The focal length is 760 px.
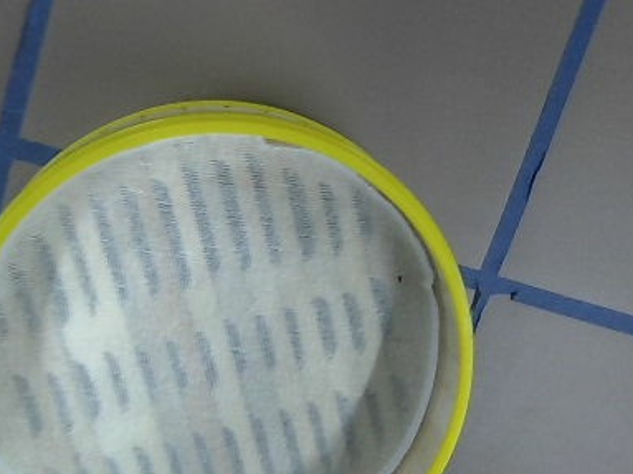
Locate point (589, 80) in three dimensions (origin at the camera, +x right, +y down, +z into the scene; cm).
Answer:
(12.5, -7.3, 36.6)

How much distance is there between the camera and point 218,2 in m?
0.329

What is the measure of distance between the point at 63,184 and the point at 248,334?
113 millimetres

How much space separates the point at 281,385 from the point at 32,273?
12.4cm

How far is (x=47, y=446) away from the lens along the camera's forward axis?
1.099 feet

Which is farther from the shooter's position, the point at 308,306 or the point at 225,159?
the point at 308,306

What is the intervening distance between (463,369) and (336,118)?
0.125 metres

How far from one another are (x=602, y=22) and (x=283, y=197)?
16.8 cm

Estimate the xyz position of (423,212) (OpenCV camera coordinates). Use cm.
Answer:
(4.2, -1.0, 30.6)

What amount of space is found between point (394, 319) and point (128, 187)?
0.131 m

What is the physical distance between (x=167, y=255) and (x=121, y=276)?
2.2cm

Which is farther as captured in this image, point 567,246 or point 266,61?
point 567,246

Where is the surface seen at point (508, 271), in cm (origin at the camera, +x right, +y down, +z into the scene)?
(9.4, 1.7, 38.6)

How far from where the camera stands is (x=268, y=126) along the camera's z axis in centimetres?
29.7

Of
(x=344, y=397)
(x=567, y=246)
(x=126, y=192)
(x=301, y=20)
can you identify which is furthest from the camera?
(x=567, y=246)

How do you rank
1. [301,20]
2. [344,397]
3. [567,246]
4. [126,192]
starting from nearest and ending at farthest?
[126,192]
[301,20]
[344,397]
[567,246]

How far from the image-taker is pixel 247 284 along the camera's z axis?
338 mm

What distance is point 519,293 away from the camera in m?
0.391

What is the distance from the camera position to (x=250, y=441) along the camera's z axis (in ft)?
1.182

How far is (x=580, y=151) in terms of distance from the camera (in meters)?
0.375

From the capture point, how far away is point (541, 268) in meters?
0.389

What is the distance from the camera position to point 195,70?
0.335 m

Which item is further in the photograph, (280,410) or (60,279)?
(280,410)
